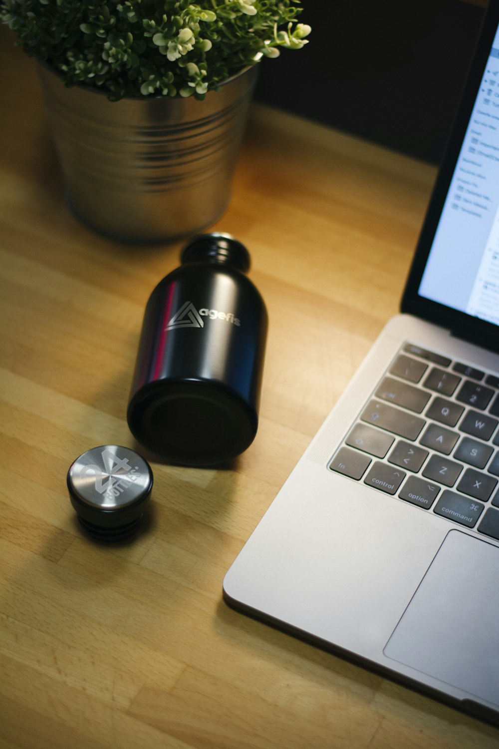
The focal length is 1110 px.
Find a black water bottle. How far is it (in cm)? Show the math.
Location: (201, 356)
Edges: (185, 464), (217, 233)
Span in pixels = √((217 - 185)² + (464 - 233)²) = 233 px
Actual span ≈ 12.0 cm
Distance = focal length × actual span / span in pixels = 1110 × 12.0 / 233 = 57.2 cm
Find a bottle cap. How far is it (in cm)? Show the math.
Location: (110, 491)
Edges: (109, 540), (111, 445)
Span in pixels = √((111 - 109)² + (540 - 445)²) = 95 px
Actual span ≈ 4.6 cm
Distance = focal length × actual span / span in pixels = 1110 × 4.6 / 95 = 53.7 cm
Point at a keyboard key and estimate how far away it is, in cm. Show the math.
Location: (392, 419)
Edges: (364, 410), (420, 430)
Span in pixels = √((420 - 364)² + (430 - 410)²) = 59 px
Actual span ≈ 3.2 cm
Distance = focal length × actual span / span in pixels = 1110 × 3.2 / 59 = 60.2 cm
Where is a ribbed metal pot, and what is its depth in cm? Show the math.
Location: (148, 157)
Edges: (58, 155), (236, 157)
Span in pixels = √((236 - 58)² + (157 - 155)²) = 178 px
Actual span ≈ 10.5 cm
Distance = focal length × actual span / span in pixels = 1110 × 10.5 / 178 = 65.5 cm
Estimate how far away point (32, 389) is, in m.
0.617
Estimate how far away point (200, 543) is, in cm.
56.6
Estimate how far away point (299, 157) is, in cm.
77.9
